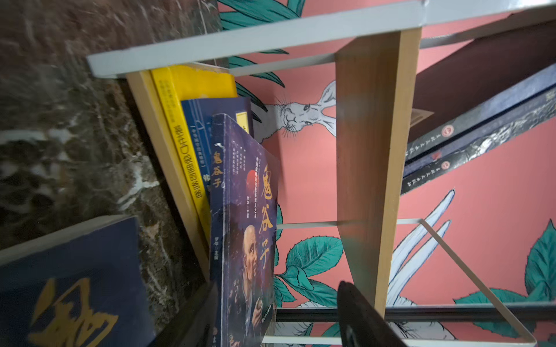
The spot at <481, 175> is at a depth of 51.8 centimetres.
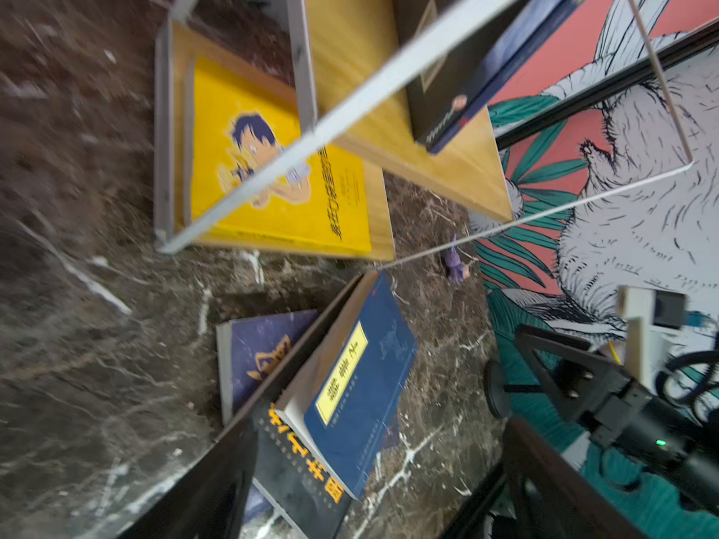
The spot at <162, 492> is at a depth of 23.8 centimetres.
